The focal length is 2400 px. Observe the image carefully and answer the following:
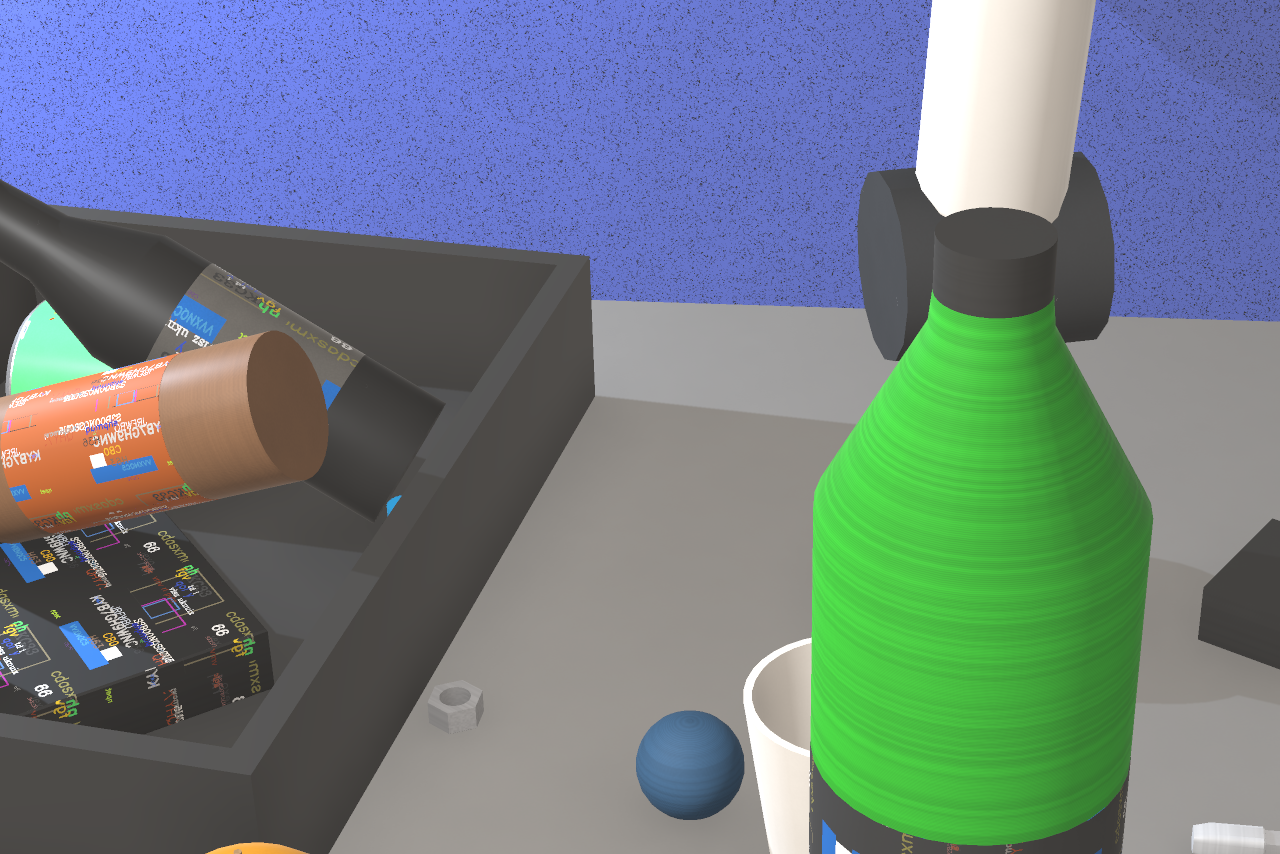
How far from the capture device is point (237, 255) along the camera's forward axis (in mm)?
1163

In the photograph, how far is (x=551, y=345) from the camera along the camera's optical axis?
108.0cm

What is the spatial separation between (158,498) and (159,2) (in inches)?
26.65

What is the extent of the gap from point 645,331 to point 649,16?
0.355m

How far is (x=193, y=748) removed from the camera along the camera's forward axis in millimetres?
805

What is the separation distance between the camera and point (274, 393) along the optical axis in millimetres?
933

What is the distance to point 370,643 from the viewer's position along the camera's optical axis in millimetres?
891

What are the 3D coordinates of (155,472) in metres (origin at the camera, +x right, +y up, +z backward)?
(-0.189, -0.018, -0.935)

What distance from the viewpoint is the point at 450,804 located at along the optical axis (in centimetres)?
89.5

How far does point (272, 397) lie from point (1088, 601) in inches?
16.64

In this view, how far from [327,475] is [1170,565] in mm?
358

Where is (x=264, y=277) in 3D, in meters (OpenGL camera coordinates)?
(-0.182, 0.072, -1.165)

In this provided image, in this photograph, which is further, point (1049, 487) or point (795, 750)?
point (795, 750)

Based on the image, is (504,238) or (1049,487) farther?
(504,238)

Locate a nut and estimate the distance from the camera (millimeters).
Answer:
(455, 706), 930 millimeters

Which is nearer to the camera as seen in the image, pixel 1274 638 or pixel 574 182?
pixel 1274 638

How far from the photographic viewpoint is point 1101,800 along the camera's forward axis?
63.8 centimetres

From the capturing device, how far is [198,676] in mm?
933
